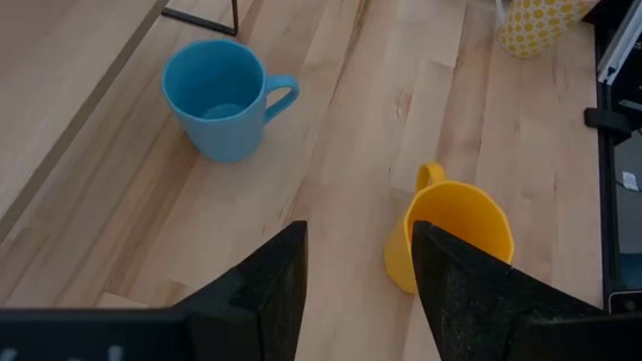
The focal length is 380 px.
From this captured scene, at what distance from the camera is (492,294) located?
0.211ft

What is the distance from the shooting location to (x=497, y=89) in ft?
1.553

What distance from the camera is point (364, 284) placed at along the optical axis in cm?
36.0

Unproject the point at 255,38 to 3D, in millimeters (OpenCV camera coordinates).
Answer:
(-81, -174, 460)

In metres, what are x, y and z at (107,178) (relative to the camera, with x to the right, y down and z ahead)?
(-0.210, -0.002, 0.372)

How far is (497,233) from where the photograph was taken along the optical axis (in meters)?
0.299

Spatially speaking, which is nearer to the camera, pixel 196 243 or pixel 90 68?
pixel 90 68

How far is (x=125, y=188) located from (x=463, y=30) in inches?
18.24

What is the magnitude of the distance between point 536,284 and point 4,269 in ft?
1.360

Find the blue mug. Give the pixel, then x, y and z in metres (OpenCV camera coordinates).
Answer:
[219,97], at (-0.107, -0.087, 0.395)

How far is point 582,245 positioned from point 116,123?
1.703ft

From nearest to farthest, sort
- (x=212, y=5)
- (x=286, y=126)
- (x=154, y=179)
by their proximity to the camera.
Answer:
1. (x=154, y=179)
2. (x=286, y=126)
3. (x=212, y=5)

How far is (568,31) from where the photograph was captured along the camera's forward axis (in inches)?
20.96

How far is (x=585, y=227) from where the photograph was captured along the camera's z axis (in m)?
0.411

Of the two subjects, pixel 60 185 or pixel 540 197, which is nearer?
pixel 60 185

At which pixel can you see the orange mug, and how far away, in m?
(477,221), 0.320 m

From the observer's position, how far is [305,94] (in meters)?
0.436

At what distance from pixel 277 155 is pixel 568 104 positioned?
38.6cm

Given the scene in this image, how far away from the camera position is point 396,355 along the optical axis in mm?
338
